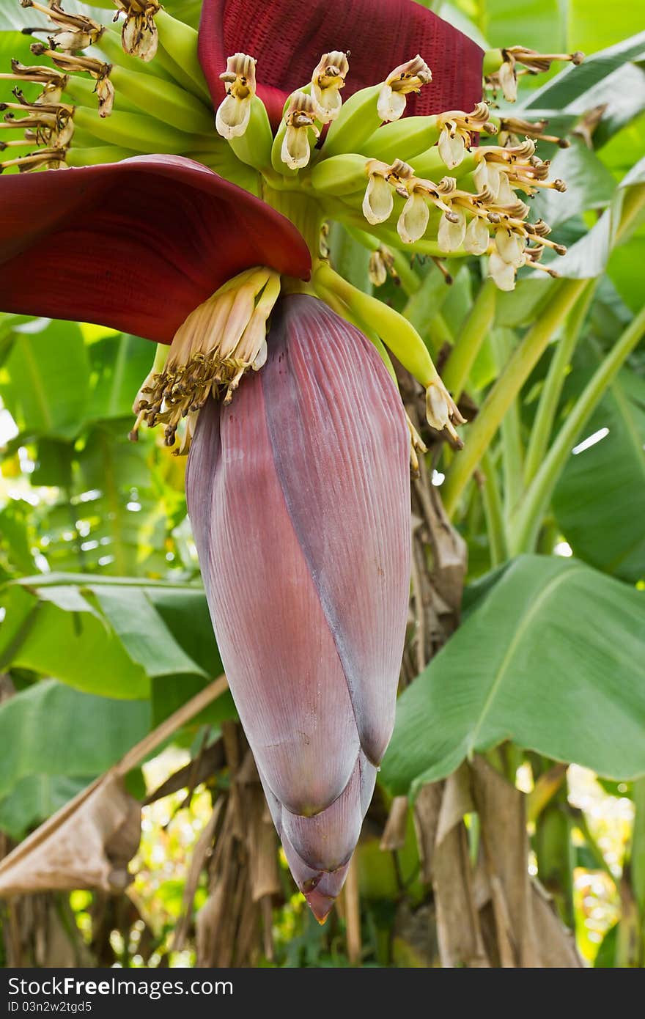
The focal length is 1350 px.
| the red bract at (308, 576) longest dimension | 22.7 cm |
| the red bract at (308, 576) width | 7.3 cm |
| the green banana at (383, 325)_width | 1.2 cm |
